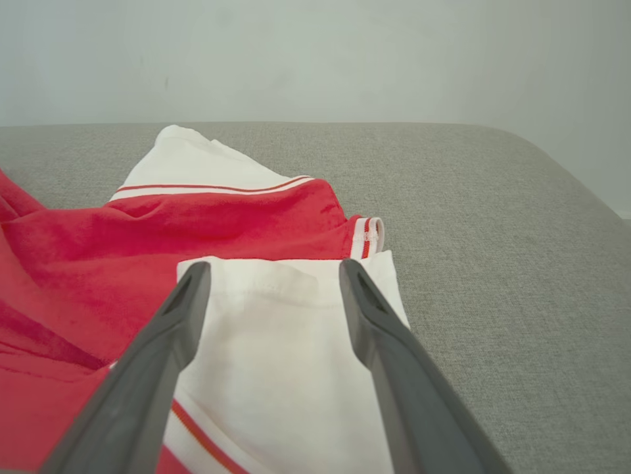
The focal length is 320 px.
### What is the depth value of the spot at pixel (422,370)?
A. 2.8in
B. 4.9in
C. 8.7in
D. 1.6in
A. 2.8in

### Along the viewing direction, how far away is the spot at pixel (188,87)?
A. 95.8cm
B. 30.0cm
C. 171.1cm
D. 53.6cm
D. 53.6cm

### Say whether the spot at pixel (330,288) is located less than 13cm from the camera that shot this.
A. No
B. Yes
A. No

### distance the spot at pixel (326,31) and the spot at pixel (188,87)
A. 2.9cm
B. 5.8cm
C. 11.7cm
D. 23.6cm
D. 23.6cm

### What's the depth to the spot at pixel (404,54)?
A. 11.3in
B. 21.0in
B. 21.0in

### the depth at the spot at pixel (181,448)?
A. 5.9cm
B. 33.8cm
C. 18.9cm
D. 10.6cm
D. 10.6cm

